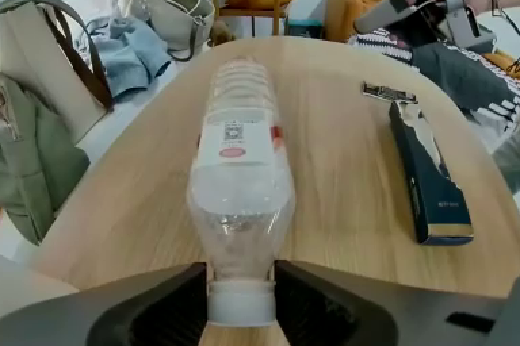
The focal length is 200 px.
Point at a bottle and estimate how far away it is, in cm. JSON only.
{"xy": [239, 191], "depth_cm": 10.4}
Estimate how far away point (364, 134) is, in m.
0.21
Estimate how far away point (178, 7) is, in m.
0.44
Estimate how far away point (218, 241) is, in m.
0.10
